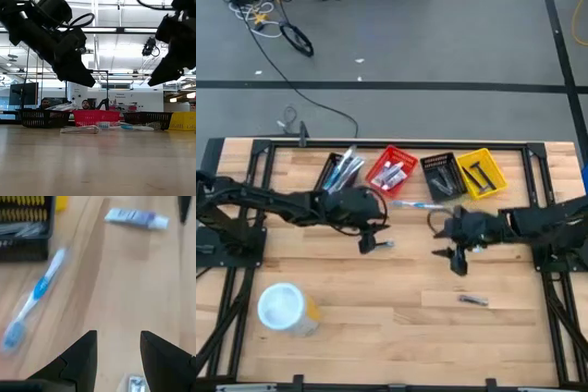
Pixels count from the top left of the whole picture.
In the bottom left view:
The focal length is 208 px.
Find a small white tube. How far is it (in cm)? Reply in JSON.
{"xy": [136, 217], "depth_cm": 33.1}
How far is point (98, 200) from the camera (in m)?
0.377
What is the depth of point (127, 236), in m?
0.326
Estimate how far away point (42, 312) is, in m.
0.245
